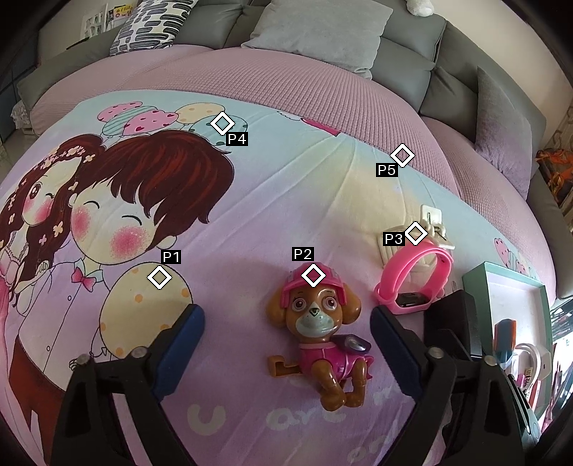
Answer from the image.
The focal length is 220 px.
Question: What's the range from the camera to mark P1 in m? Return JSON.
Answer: {"estimate_m": 0.115}

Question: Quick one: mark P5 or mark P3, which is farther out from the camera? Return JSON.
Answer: {"estimate": "mark P5"}

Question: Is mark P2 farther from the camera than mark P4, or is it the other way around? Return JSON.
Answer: {"estimate": "mark P4"}

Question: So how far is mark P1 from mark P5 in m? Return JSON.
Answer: {"estimate_m": 0.344}

